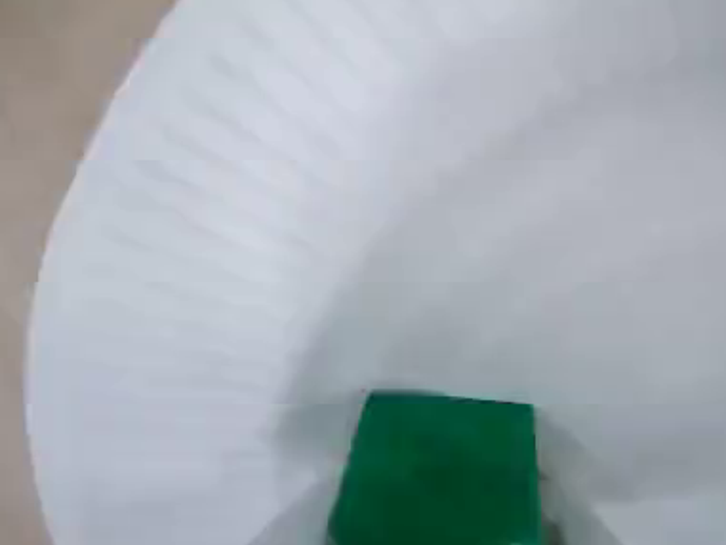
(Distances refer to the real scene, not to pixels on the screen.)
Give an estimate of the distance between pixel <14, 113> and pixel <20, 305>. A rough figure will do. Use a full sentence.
The estimated distance from pixel <20, 305> to pixel <14, 113> is 4 cm.

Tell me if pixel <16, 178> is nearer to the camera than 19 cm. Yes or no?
Yes.

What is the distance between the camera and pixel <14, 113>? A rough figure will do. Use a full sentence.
The camera is separated from pixel <14, 113> by 11 cm.

